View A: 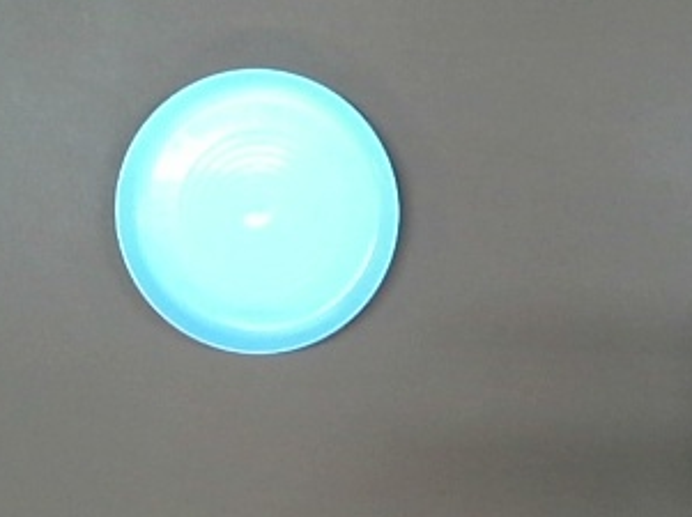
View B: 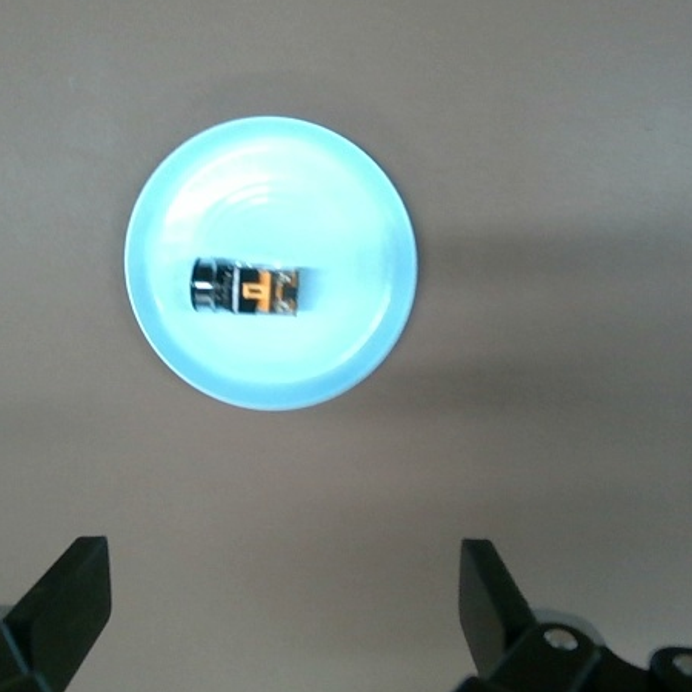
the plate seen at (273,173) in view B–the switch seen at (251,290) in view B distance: 7.8 cm
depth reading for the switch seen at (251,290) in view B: 36.3 cm
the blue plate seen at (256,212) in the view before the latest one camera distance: 59.5 cm
